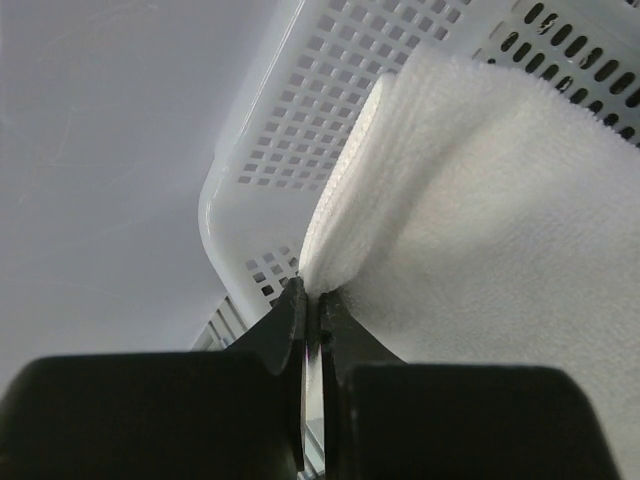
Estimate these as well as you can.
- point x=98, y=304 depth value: 0.311 meters
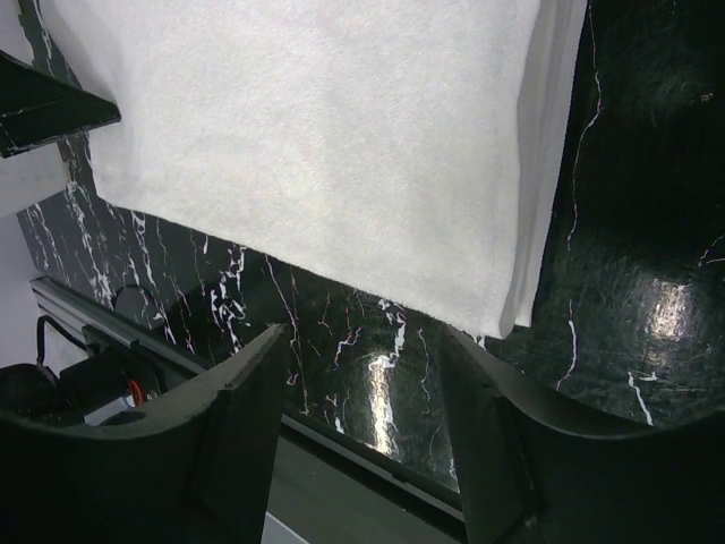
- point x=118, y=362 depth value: 0.544 meters
